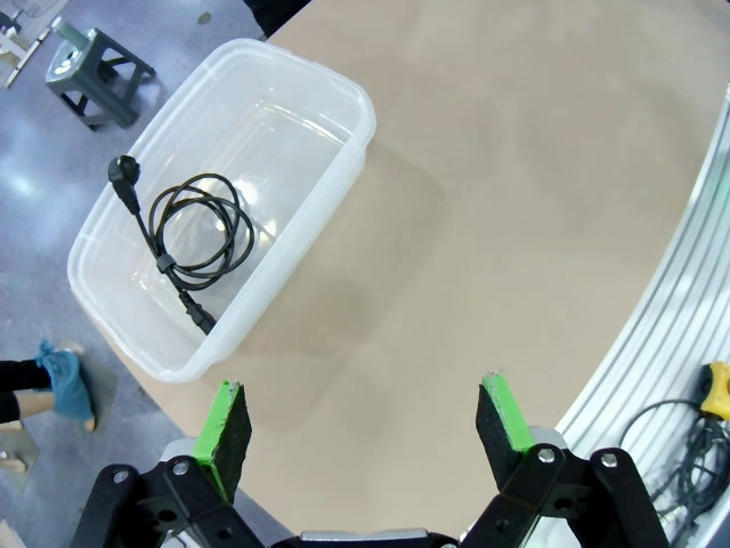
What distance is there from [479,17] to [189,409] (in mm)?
644

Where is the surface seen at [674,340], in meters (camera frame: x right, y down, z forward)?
(0.496, 0.094, 0.521)

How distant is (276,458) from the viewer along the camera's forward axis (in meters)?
0.429

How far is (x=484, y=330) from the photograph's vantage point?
0.425 metres

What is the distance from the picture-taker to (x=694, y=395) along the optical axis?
0.503 meters

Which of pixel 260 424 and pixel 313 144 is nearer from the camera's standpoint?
pixel 260 424

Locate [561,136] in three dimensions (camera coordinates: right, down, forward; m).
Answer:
(0.244, -0.178, 0.446)

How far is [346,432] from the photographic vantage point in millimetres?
425

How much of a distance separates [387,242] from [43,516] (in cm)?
223.9

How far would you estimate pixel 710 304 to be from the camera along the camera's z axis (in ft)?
1.705

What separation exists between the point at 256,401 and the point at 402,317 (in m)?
0.188

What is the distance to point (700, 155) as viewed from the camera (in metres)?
0.419

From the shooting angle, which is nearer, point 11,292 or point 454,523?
point 454,523

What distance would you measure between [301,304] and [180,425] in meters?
0.214

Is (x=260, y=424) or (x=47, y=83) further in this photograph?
(x=47, y=83)

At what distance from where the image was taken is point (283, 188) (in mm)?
468

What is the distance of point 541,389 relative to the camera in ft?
1.337

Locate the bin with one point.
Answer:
(332, 171)
